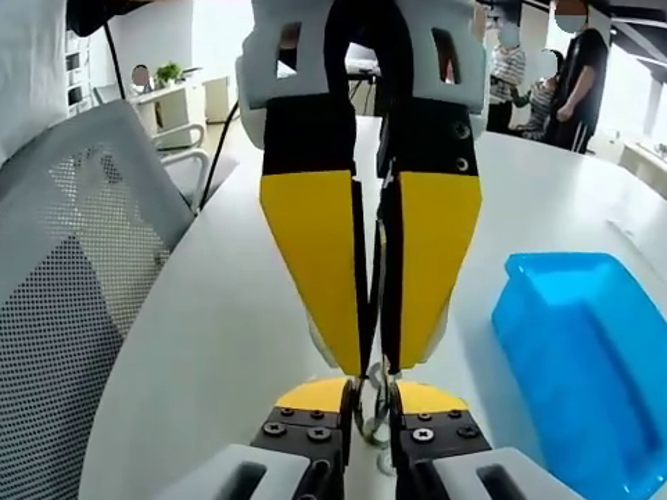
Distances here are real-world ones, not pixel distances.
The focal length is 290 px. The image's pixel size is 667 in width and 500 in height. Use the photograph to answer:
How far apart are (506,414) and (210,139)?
138.30 inches

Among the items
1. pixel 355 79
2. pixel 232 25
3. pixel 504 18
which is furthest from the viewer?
pixel 232 25

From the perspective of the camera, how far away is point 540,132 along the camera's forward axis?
1.52 m

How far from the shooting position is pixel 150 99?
2413 millimetres

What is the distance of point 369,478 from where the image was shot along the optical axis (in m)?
0.11

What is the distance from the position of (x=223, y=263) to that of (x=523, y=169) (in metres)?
0.51

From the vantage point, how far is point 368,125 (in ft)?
1.97

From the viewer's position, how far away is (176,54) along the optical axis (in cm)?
339.4

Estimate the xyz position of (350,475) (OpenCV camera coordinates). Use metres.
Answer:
(0.004, 0.106, 0.108)

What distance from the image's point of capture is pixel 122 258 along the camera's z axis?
8.37 inches

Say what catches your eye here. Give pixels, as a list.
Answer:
- thin metal tweezers (380,272)

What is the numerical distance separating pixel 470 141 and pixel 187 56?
5115 millimetres

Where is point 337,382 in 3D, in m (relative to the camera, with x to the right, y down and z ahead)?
(0.000, 0.050, 0.102)

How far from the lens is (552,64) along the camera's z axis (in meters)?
1.20

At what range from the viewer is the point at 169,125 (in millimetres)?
2819

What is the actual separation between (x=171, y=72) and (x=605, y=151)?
4.96m

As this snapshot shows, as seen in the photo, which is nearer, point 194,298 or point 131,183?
point 194,298

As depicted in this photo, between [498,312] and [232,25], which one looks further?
[232,25]
